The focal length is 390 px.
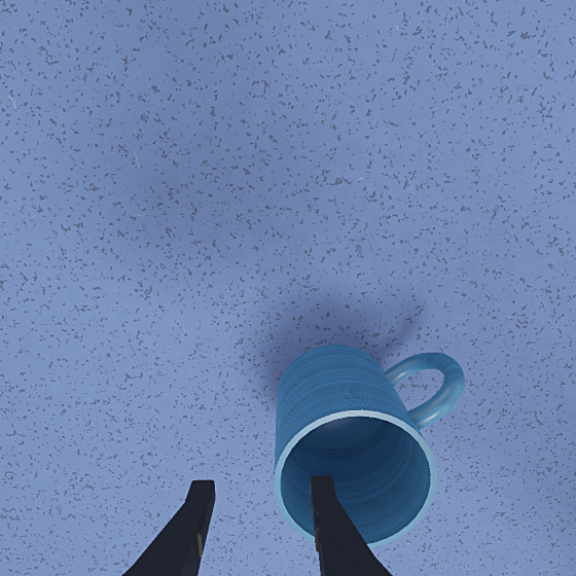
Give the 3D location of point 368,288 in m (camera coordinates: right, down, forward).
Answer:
(0.051, 0.000, 0.246)

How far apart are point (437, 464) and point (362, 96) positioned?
0.818 feet

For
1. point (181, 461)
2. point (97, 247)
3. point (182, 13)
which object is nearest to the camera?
point (182, 13)

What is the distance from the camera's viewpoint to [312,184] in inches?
9.09

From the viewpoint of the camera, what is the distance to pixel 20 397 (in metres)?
0.260

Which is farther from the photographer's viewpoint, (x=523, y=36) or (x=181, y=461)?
(x=181, y=461)

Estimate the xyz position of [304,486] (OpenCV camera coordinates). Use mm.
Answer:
(10, 113, 222)

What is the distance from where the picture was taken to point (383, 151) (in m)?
0.227

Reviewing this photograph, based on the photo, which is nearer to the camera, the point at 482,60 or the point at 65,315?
the point at 482,60

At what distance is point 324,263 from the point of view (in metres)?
0.242

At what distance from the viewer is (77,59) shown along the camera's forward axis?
0.702 feet

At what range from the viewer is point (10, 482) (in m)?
0.275

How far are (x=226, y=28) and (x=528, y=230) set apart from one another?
0.695 feet

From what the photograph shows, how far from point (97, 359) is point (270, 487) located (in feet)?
0.491

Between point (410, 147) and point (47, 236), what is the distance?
22.4 cm

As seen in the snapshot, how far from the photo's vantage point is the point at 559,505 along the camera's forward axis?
285mm

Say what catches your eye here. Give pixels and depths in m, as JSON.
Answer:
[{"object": "mug", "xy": [358, 446], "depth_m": 0.263}]

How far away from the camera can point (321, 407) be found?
0.605ft
